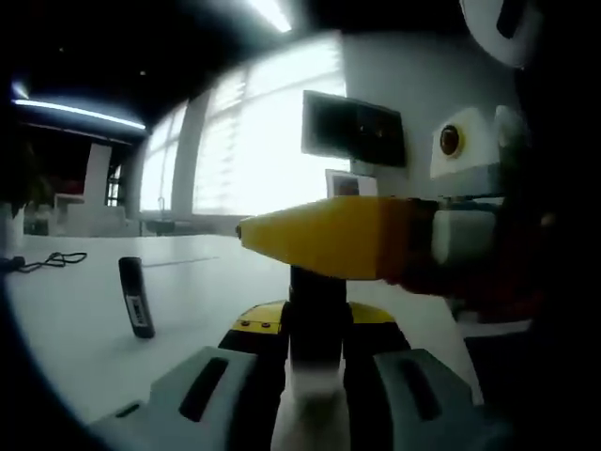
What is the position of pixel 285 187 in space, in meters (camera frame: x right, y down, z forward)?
(-0.164, -0.244, 1.549)

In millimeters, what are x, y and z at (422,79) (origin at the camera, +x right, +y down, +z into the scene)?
(824, -994, 985)

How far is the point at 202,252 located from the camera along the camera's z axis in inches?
25.02

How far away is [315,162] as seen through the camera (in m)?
1.428

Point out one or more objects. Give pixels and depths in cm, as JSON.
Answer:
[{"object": "bottle", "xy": [316, 310], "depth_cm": 9.8}]

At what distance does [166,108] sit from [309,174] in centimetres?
354.7

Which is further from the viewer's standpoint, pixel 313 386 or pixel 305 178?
pixel 305 178

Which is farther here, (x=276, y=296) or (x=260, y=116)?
(x=260, y=116)

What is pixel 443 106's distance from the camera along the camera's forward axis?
36.62 inches

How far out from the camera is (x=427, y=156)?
1021mm

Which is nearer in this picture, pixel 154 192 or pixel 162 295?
pixel 162 295

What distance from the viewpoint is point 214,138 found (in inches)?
79.35

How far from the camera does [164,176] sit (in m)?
2.582

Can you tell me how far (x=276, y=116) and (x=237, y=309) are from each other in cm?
170.3

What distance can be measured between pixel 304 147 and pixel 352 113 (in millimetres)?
349

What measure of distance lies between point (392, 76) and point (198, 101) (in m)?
2.643

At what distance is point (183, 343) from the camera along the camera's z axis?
0.155 meters

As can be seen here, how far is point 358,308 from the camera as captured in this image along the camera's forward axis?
10.1 cm
